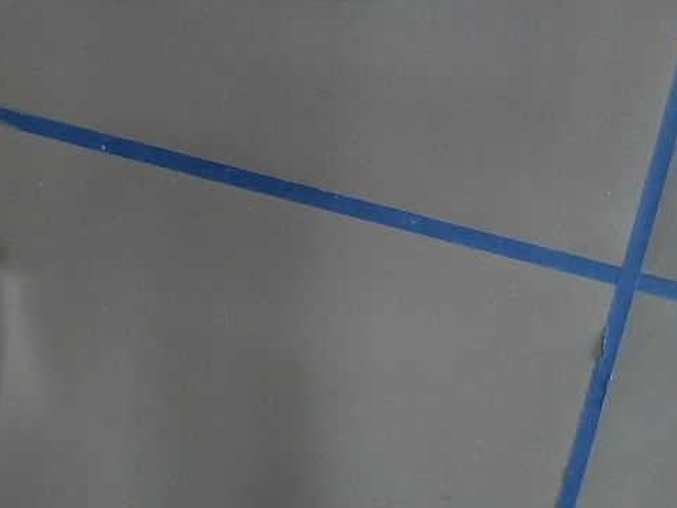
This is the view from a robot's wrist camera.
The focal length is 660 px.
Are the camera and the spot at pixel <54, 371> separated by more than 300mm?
yes
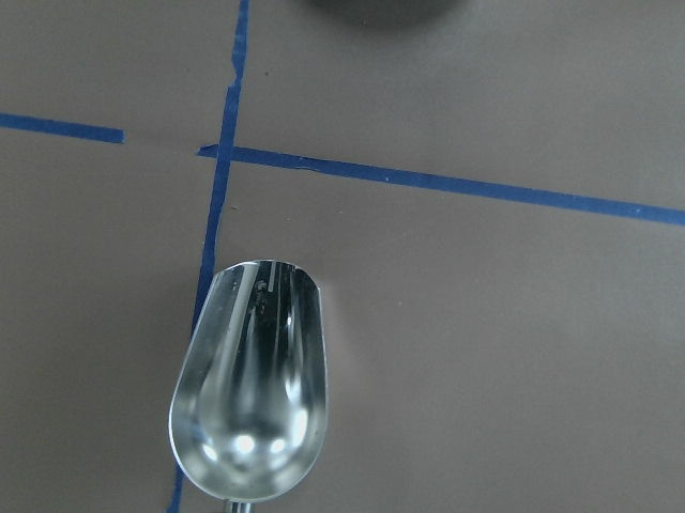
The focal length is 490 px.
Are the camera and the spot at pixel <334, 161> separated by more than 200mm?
yes
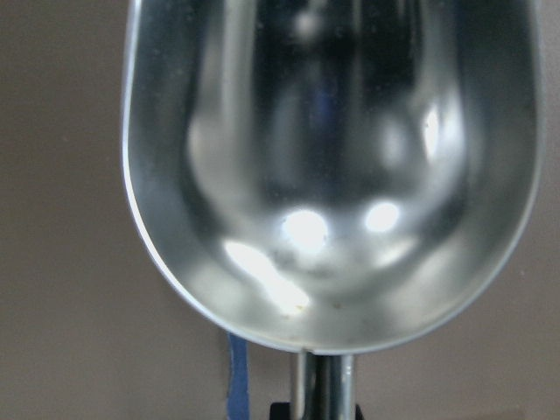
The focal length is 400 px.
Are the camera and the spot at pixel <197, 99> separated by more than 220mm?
no
